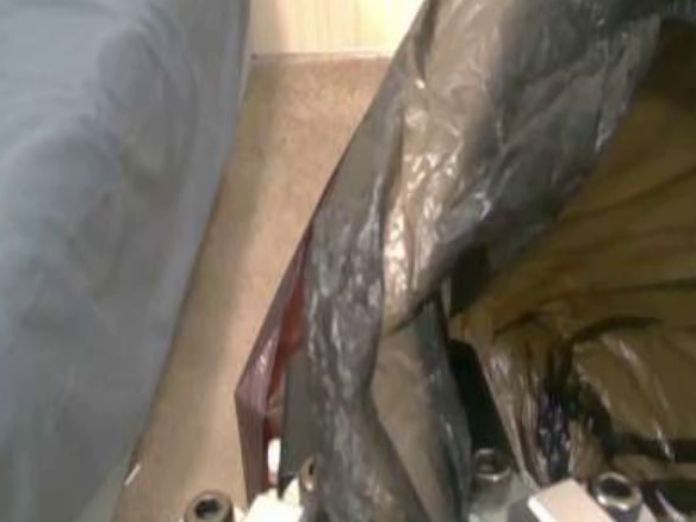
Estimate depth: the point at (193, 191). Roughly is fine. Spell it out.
sixty-two centimetres
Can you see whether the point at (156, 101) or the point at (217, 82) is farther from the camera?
the point at (217, 82)
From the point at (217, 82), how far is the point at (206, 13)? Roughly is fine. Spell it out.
six centimetres
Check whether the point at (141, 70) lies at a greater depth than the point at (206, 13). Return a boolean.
false
